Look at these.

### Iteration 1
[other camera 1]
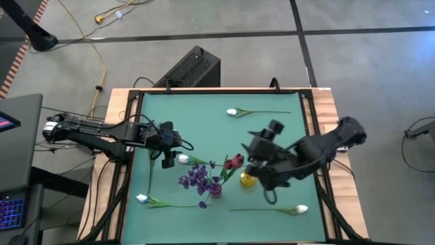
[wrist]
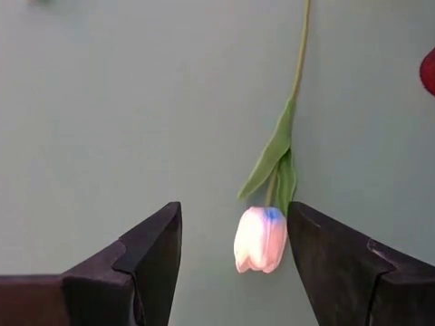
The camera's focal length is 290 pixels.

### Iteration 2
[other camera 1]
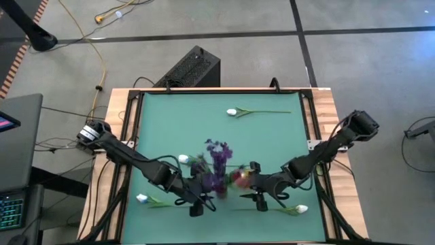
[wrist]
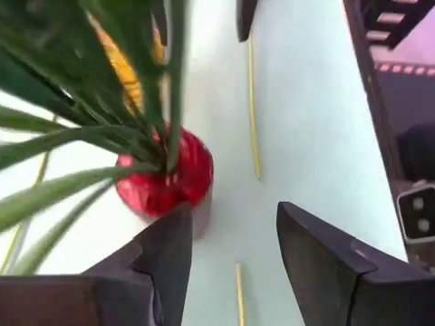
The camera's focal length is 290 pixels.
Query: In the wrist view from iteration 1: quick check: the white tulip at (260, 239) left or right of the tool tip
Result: right

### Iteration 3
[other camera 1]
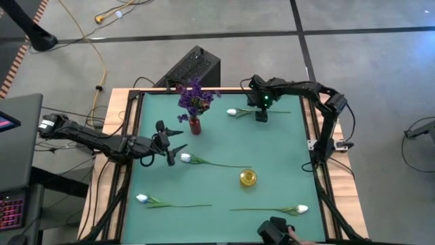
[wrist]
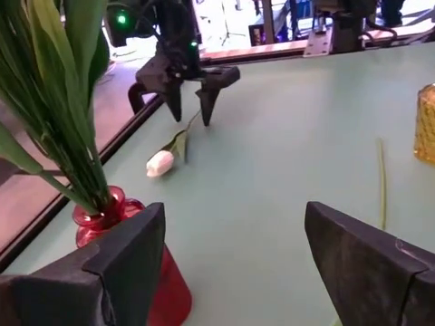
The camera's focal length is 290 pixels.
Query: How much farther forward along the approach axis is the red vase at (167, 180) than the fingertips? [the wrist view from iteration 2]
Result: around 3.6 centimeters
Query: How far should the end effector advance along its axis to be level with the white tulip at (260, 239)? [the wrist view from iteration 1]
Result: around 7.2 centimeters
